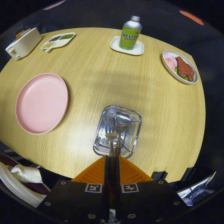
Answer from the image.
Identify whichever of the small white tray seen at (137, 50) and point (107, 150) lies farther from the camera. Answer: the small white tray seen at (137, 50)
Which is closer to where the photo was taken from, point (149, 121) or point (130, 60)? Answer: point (149, 121)
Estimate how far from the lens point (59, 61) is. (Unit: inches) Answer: 11.6 inches
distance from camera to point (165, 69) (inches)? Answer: 12.9 inches
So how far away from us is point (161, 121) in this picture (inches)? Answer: 10.9 inches
